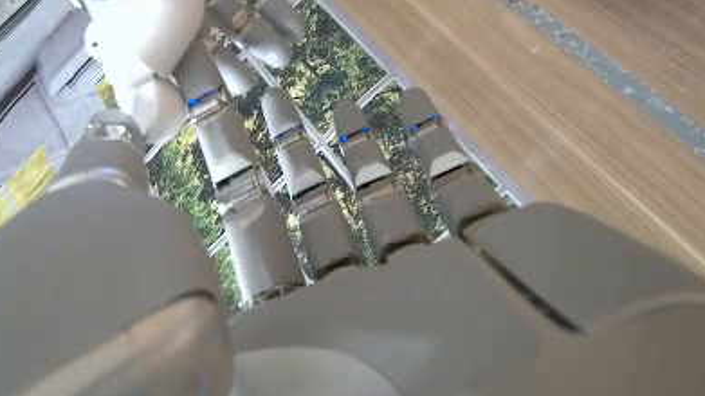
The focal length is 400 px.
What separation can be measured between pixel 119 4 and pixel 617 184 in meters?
0.34

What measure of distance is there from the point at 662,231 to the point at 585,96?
0.375 ft

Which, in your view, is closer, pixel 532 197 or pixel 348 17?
pixel 532 197

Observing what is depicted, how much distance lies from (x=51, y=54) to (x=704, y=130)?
1.01 m

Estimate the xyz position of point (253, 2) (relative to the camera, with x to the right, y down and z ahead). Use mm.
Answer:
(-55, -99, 209)

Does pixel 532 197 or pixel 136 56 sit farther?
pixel 532 197

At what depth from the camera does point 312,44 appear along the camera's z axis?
0.60 metres

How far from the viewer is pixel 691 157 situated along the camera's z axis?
24.3 cm

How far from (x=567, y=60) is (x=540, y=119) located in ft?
0.28

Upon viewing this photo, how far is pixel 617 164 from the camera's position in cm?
30.3

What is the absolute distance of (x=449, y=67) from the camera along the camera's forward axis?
41.8 cm

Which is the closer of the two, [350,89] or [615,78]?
[615,78]

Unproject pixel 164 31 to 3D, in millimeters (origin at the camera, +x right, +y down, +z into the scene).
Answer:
(-64, -52, 126)

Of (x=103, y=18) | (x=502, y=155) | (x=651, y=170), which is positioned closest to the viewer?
(x=103, y=18)

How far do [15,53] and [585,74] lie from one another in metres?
1.07

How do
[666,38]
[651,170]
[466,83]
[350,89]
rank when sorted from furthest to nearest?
1. [350,89]
2. [466,83]
3. [651,170]
4. [666,38]

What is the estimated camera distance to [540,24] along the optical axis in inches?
10.34

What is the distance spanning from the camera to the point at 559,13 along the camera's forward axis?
24.2cm

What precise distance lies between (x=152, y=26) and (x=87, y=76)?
0.78m

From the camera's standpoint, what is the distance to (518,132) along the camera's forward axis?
39.6 cm

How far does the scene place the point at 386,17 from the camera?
0.46 metres

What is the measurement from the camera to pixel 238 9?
21.0cm

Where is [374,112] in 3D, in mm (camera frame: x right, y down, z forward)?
(26, -109, 556)
